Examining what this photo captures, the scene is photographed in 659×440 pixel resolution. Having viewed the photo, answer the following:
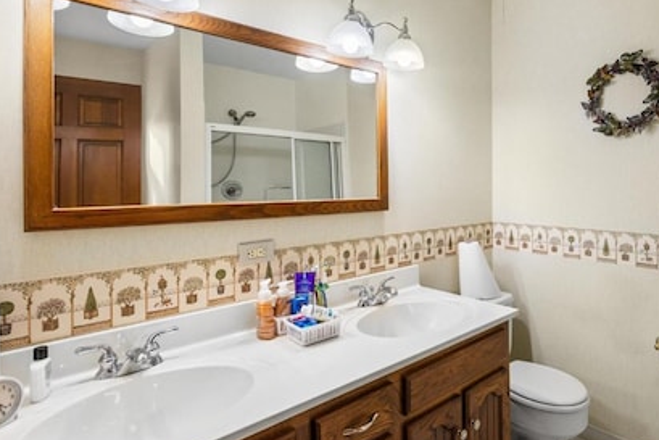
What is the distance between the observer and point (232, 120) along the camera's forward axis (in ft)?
4.78

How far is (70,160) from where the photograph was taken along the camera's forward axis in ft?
3.97

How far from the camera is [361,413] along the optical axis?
1.12m

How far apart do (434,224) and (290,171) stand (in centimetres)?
82

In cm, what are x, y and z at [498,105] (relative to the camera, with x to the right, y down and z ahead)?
(97, -66, 221)

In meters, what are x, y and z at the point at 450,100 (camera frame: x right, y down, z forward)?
(0.63, -0.62, 2.04)

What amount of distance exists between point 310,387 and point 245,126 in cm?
87

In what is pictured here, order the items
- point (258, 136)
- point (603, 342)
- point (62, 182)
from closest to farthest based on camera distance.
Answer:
point (62, 182)
point (258, 136)
point (603, 342)

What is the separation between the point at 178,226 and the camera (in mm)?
1383

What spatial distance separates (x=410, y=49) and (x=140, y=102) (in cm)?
103

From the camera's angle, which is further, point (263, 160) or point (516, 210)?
point (516, 210)

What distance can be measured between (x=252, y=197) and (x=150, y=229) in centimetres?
32

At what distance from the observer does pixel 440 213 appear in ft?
6.70

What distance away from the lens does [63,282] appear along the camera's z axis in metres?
1.24

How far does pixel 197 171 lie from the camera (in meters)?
1.39

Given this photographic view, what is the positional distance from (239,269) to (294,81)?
71cm

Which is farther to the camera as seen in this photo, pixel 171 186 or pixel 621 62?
pixel 621 62

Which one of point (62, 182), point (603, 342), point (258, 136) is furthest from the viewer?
point (603, 342)

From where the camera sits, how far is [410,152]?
1912mm

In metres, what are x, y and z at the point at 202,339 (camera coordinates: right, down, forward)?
(-0.37, 0.35, 1.39)

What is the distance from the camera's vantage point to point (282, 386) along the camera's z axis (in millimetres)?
1089

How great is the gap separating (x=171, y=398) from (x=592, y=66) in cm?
213

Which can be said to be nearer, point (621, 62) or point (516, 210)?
point (621, 62)
